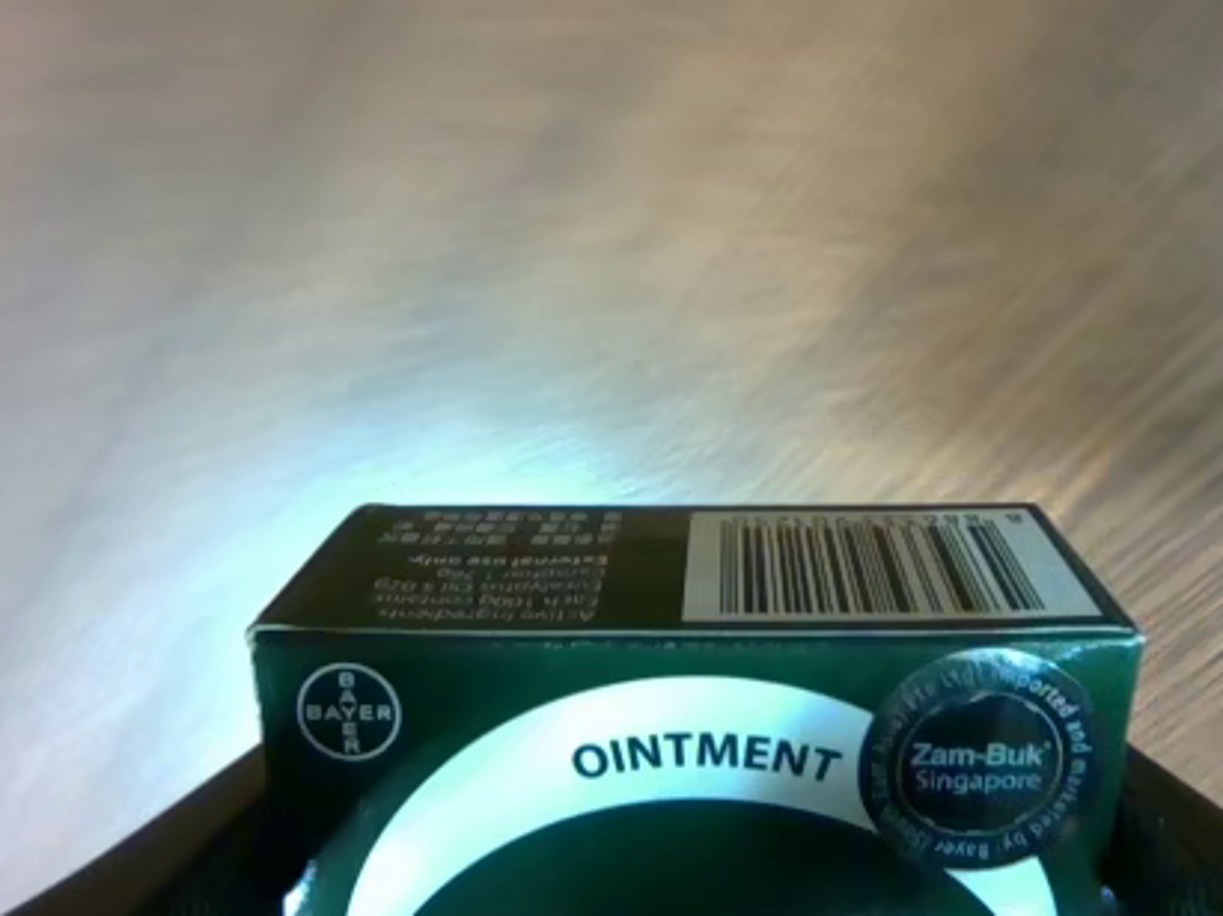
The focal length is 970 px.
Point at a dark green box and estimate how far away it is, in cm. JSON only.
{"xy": [632, 715], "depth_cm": 6.4}
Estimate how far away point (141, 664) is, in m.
0.230
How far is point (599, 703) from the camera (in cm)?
6.4
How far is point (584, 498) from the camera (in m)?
0.184
